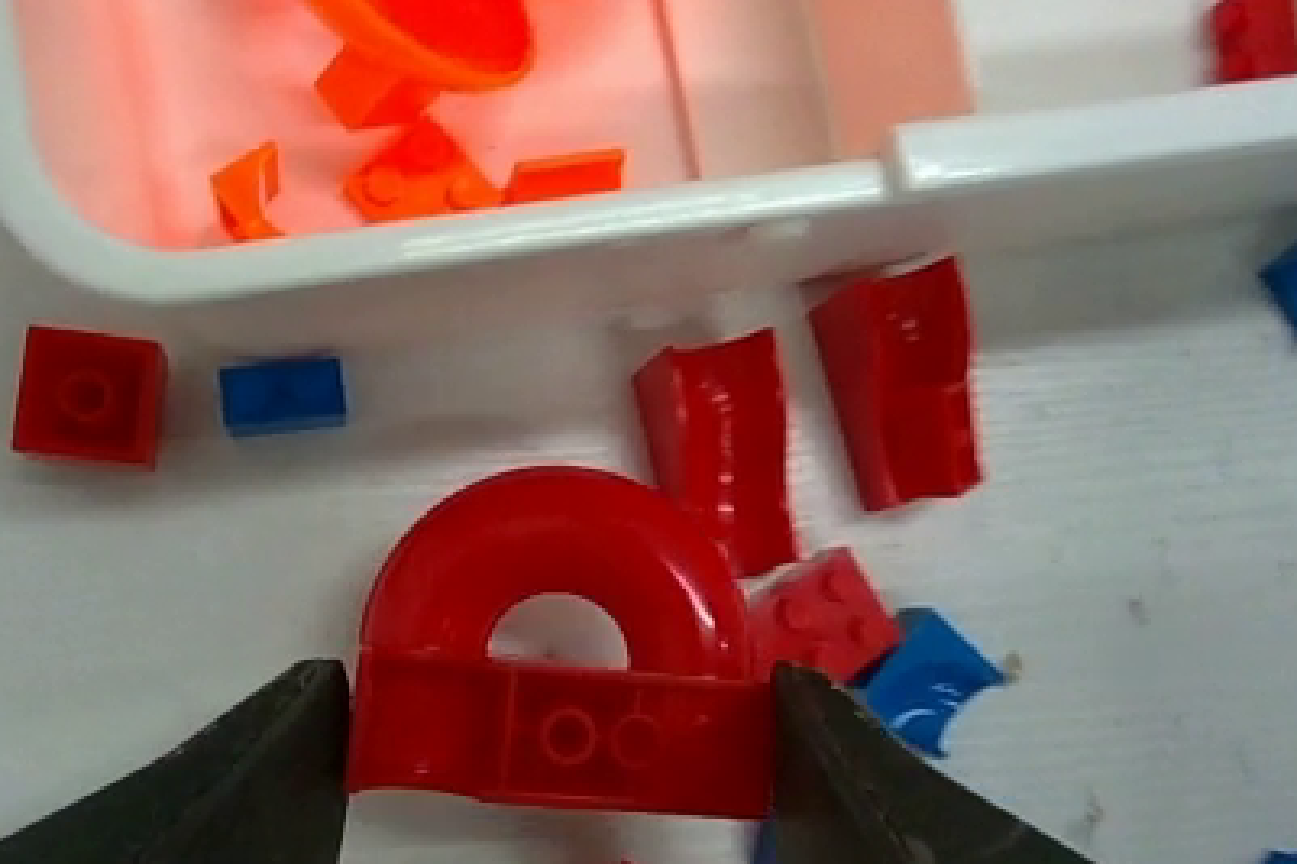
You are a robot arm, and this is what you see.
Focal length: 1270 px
**If you edit the photo so the red arch lego @ 667,732 and the small red lego brick @ 92,389 trade places, would the red arch lego @ 667,732 then be on the right or left of the small red lego brick @ 92,389?**
Left.

**Seen from the camera, does reaching the small red lego brick @ 92,389 from its left put the hand between the red arch lego @ 667,732 and the small red lego brick @ 92,389?**
No.

**Cropping in from just one edge, from which edge, bottom or top, would the small red lego brick @ 92,389 survive longer than the red arch lego @ 667,732?**
Bottom.

**If a gradient fades the image to black at its top edge, which of the small red lego brick @ 92,389 or the red arch lego @ 667,732 would be dimmed more?**
The small red lego brick.

**If this photo were flipped left to right, which half would the part of the white rectangular plastic tray @ 913,37 appear in, right or left?**
Left.

**Would the small red lego brick @ 92,389 slide through a gap that the red arch lego @ 667,732 only barely fits through?**
Yes.

